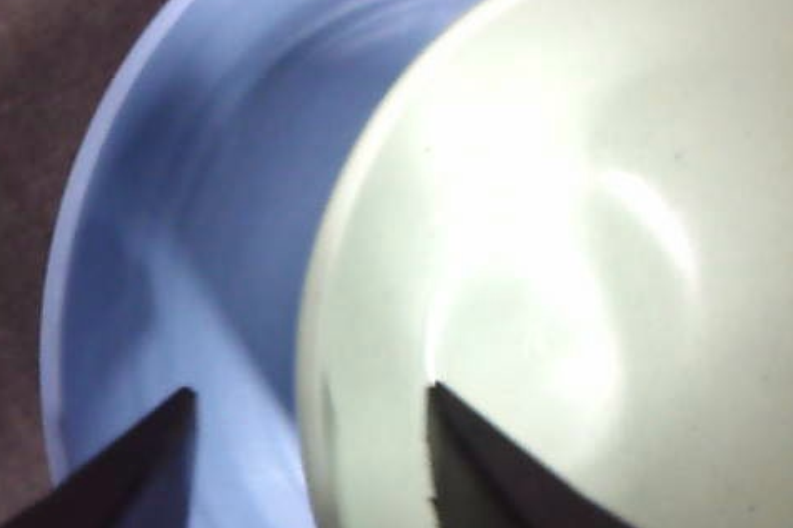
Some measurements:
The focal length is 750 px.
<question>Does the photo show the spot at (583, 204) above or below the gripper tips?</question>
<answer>above</answer>
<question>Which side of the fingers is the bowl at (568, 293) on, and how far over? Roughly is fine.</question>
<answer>right: 6 cm</answer>
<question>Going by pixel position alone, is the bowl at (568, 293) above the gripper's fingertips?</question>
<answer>yes</answer>
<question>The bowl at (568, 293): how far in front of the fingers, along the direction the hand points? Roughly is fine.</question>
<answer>approx. 5 cm</answer>
